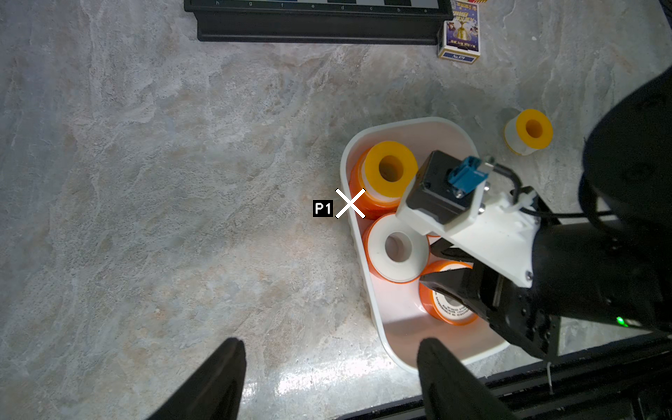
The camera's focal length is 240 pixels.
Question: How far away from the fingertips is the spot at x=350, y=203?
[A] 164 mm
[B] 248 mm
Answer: A

